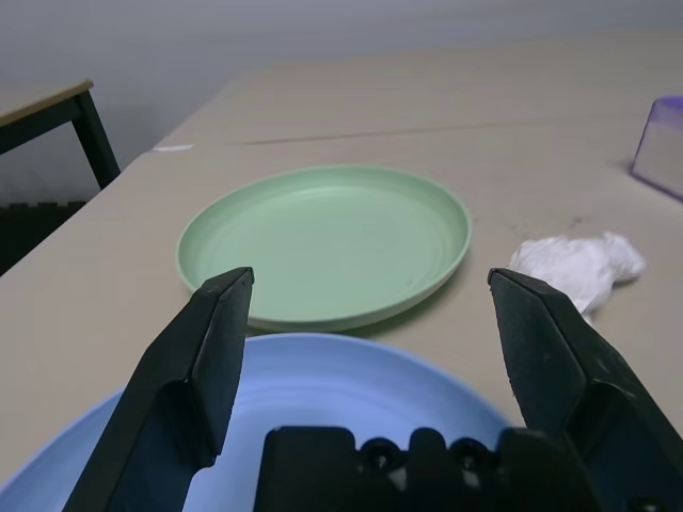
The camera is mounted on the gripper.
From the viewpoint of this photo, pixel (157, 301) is 26.8 cm away.
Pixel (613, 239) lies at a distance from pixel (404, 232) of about 12.7 cm.
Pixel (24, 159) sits 170.0 cm from the camera.
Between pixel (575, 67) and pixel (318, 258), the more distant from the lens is pixel (575, 67).
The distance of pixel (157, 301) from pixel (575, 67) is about 75.5 cm.
